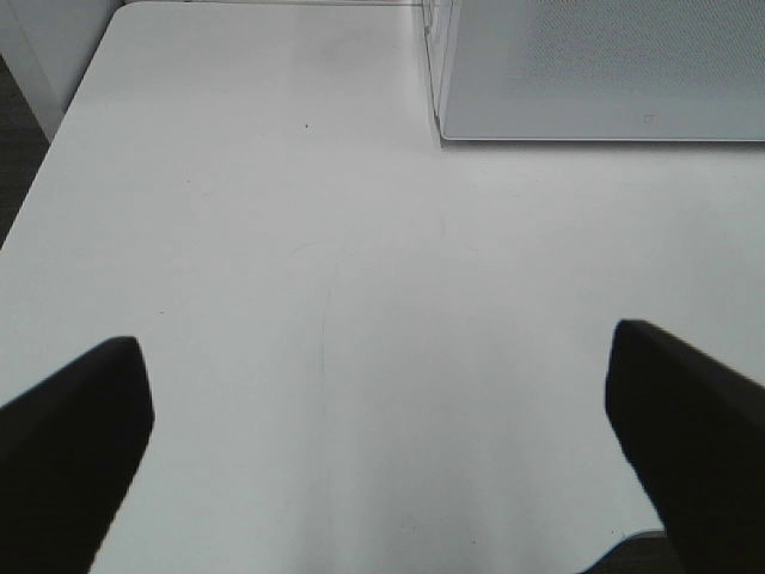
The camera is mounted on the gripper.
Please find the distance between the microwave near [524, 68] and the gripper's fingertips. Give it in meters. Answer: 0.422
